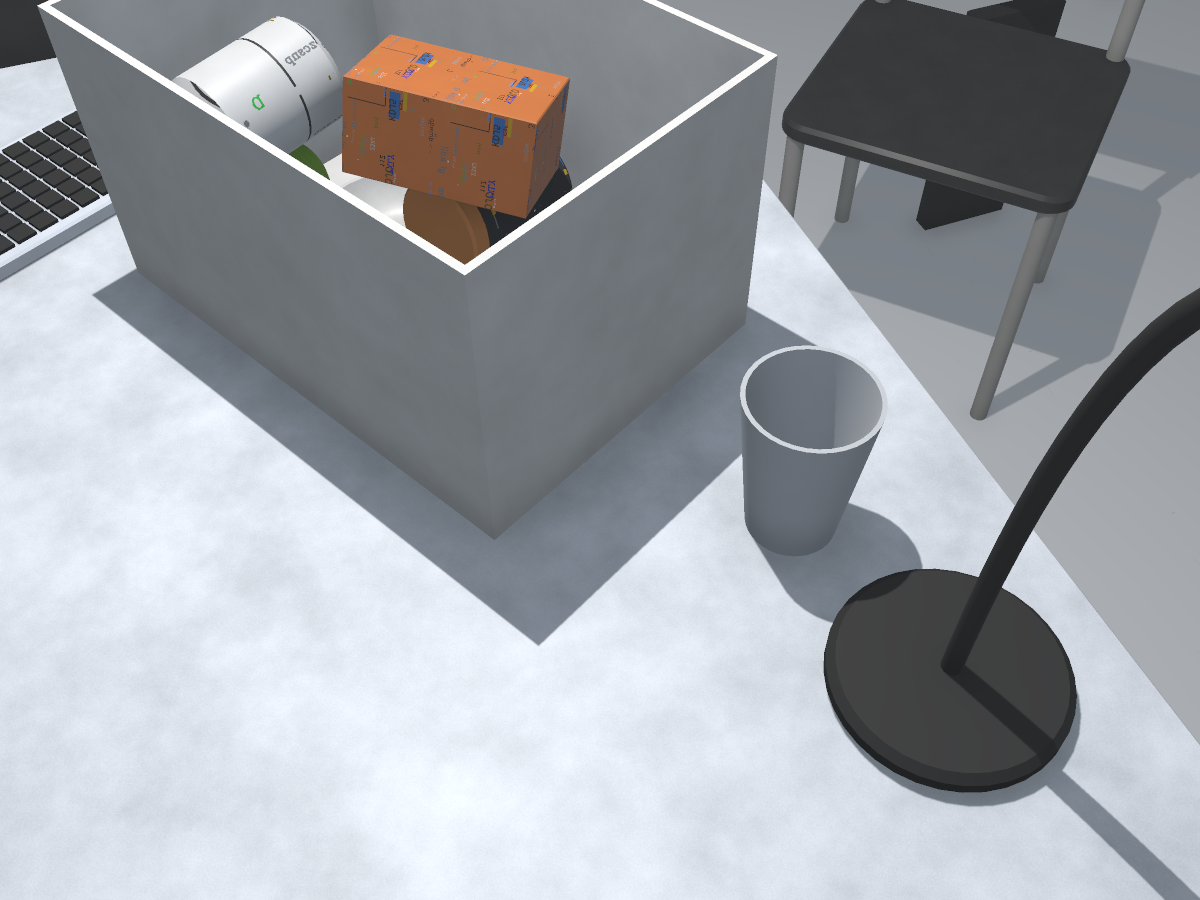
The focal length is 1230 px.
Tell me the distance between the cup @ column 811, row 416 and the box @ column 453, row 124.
Approximately 0.287 m

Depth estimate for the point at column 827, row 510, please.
Approximately 0.725 m

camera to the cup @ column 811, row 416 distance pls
Approximately 0.757 m

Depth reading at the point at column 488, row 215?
Approximately 0.831 m

